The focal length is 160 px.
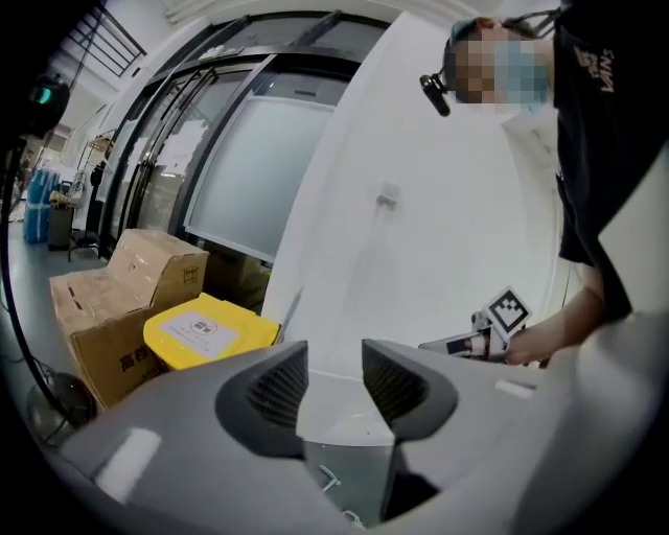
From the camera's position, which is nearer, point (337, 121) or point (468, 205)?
point (337, 121)

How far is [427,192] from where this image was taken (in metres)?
0.652

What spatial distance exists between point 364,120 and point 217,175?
103.9 centimetres

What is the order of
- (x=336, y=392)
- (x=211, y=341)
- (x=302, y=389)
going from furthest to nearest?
(x=336, y=392) → (x=211, y=341) → (x=302, y=389)

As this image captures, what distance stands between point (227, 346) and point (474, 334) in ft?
1.867

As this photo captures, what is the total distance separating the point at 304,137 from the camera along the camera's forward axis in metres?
0.900

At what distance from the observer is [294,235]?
0.609 metres

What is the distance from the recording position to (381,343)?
0.102 m

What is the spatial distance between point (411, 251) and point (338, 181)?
0.442m

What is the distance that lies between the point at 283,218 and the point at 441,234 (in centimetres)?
89.6

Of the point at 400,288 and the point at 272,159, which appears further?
the point at 272,159

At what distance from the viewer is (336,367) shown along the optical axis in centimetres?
69.4

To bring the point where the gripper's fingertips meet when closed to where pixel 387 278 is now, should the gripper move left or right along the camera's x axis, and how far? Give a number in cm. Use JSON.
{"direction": "right", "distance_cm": 20.8}

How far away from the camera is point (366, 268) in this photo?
2.173 ft

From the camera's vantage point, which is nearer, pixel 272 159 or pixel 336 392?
pixel 336 392

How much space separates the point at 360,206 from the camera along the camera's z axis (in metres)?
0.637

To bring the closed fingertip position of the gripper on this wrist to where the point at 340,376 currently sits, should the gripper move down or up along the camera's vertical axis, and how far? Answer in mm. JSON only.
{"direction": "down", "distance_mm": 331}

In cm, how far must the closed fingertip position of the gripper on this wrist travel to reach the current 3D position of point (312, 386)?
53.4

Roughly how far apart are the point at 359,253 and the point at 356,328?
0.338 meters

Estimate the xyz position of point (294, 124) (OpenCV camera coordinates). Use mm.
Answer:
(-313, -1019, 887)

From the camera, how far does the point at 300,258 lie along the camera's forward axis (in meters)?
0.622

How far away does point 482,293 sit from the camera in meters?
0.731

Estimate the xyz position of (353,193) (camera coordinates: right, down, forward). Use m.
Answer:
(0.067, -0.306, 0.629)

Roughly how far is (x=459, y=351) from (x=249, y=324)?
61.8cm

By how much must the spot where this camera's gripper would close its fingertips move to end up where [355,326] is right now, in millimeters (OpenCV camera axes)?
(73, 218, 572)

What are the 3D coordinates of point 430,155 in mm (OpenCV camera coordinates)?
(466, -564, 634)

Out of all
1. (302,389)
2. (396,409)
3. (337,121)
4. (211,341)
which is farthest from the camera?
(337,121)
